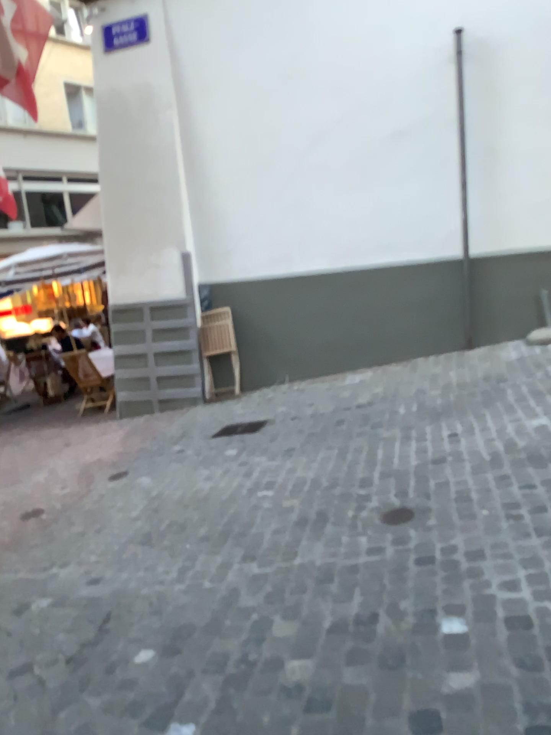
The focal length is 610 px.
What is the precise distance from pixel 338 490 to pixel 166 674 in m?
1.60

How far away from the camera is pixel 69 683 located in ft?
7.60

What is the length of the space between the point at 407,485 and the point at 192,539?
1244 mm

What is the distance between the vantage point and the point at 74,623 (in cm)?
281

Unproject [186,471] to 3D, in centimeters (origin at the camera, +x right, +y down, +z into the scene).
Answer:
(-68, 86, 470)

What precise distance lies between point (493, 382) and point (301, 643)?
3146 millimetres

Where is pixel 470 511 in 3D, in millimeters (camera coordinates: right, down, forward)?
(941, 726, 2906)

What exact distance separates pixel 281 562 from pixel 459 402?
2.28 m

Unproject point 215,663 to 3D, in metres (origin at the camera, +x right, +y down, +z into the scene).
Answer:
(-0.22, 1.13, 2.25)

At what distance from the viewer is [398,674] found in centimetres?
197

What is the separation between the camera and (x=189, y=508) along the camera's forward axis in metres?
3.88

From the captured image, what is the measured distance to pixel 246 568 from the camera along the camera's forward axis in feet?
9.55

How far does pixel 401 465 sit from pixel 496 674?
6.18 feet

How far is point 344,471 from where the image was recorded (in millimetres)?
3895

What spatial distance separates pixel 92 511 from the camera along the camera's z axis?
169 inches

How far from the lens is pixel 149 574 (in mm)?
3113

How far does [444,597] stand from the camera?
2.32 meters
